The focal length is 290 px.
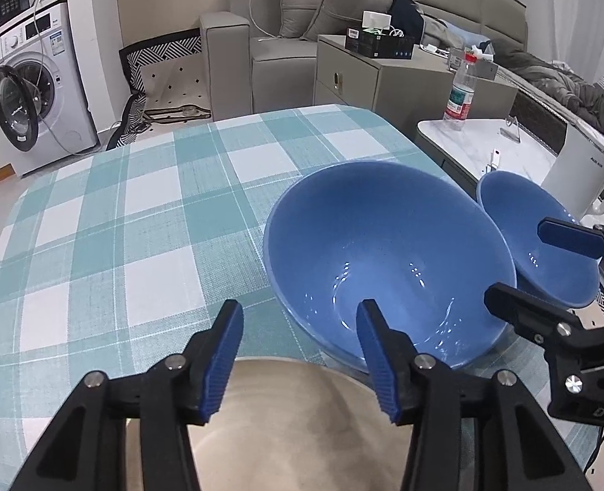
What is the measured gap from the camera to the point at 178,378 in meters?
0.070

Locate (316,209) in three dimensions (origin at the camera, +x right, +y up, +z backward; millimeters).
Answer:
(11, 27, -215)

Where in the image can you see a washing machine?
(34, 94)

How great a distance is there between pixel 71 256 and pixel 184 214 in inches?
6.01

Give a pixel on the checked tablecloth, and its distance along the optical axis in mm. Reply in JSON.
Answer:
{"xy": [115, 229], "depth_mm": 285}

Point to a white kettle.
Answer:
(583,182)

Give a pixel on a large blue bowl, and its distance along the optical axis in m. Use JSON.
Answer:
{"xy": [388, 262], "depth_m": 0.237}

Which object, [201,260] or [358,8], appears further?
[358,8]

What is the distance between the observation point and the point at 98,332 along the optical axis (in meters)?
0.207

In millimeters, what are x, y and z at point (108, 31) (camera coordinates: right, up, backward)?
(-1027, 1110, -926)

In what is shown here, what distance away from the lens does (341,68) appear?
2.585ft

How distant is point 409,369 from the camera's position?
7.4 centimetres

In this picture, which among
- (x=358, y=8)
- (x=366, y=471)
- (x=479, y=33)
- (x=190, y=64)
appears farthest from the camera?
(x=479, y=33)

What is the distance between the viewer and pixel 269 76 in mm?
1088

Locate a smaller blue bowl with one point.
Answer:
(536, 238)

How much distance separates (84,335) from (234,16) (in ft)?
4.824

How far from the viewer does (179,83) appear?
1.579 m

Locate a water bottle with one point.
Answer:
(458, 94)

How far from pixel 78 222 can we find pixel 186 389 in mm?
342

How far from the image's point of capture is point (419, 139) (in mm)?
666

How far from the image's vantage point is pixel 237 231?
0.960 ft

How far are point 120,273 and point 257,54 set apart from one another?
1.210m

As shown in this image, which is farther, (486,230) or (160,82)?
(160,82)
